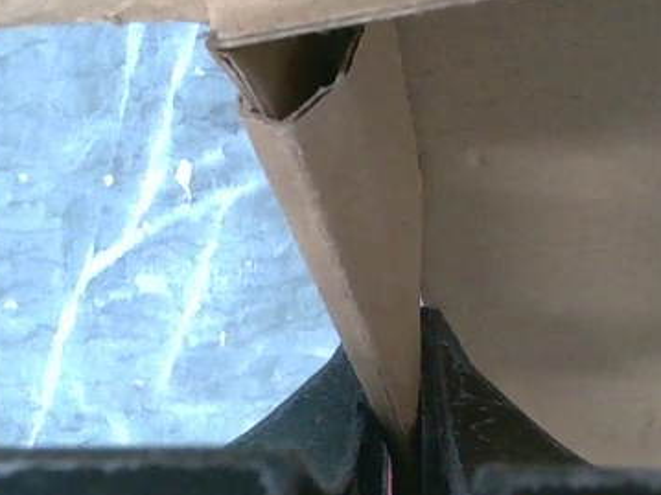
Q1. what is distance between the surface at (433,332) and the surface at (650,385)
A1. 7.8 centimeters

Q2. So is the surface at (650,385) further from the camera than 10 centimeters, would you say? Reply YES or NO.
A2. YES

Q3. How much distance separates the camera from the surface at (30,186)?
A3. 19.4 centimeters

